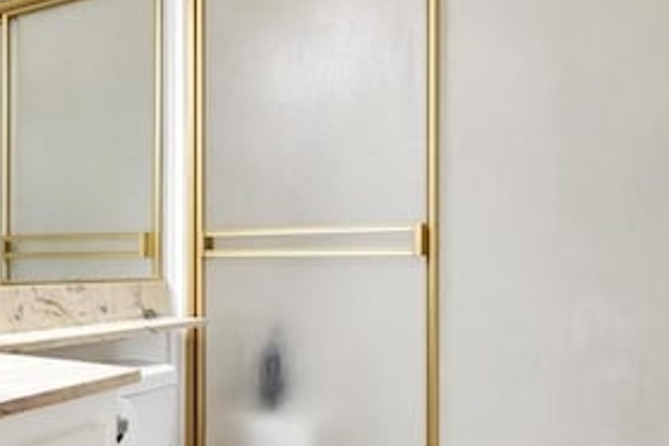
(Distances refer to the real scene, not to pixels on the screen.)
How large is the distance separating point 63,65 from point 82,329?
693 mm

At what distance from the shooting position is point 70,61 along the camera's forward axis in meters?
1.67

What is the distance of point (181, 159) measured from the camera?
1.96 metres

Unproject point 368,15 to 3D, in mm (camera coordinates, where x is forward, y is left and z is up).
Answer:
(1776, -72, 529)

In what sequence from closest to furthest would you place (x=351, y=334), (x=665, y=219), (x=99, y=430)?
(x=99, y=430) < (x=665, y=219) < (x=351, y=334)

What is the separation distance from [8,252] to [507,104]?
1.21 metres

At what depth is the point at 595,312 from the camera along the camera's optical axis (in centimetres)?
150

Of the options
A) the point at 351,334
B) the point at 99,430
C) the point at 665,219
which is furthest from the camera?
the point at 351,334

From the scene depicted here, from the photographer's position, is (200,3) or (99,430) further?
(200,3)

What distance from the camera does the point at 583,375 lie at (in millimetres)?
1493

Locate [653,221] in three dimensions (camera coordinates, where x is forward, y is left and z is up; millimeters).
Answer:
(1471, -655, -7)

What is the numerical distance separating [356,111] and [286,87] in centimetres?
22

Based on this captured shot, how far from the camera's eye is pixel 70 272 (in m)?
1.62

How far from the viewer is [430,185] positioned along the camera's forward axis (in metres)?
1.66

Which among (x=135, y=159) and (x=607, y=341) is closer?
(x=607, y=341)

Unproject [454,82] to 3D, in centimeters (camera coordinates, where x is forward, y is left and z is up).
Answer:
(167, -28, 33)

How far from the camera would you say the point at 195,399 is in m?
1.89

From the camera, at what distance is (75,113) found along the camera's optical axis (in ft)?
5.55

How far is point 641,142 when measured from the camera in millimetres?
1489

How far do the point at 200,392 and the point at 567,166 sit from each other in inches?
45.6

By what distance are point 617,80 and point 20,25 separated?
4.41 ft

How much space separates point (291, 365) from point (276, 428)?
184 millimetres
